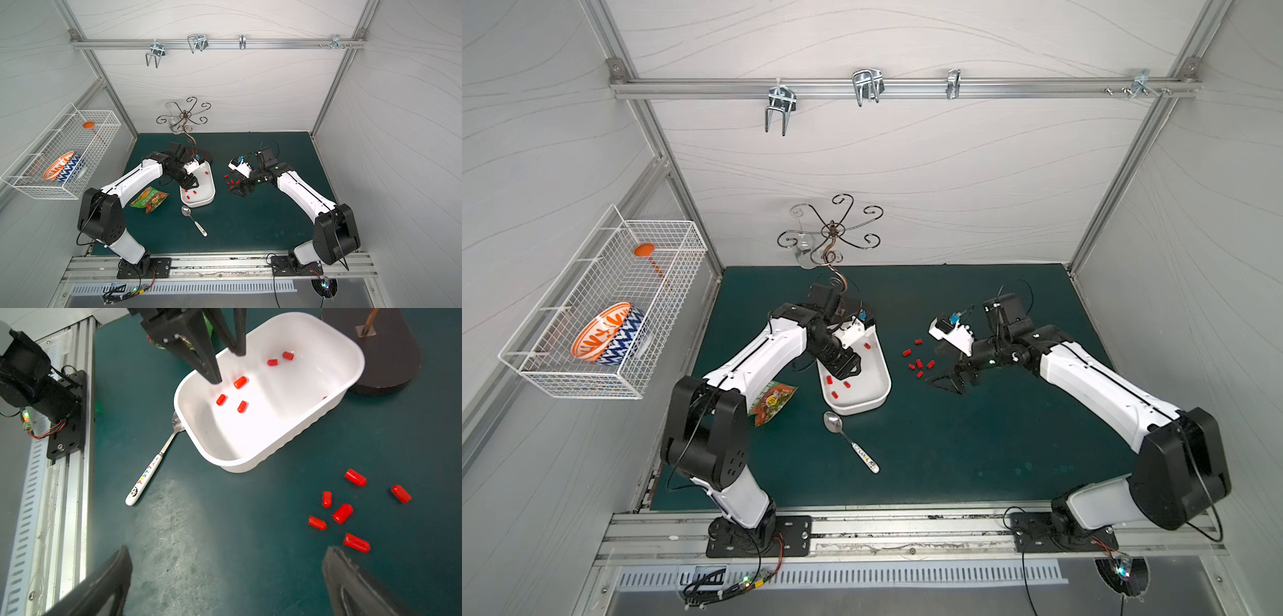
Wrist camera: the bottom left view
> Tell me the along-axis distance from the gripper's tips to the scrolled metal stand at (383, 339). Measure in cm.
30.8 centimetres more.
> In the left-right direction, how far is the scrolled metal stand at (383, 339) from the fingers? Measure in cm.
I'd say 25.9 centimetres to the right.
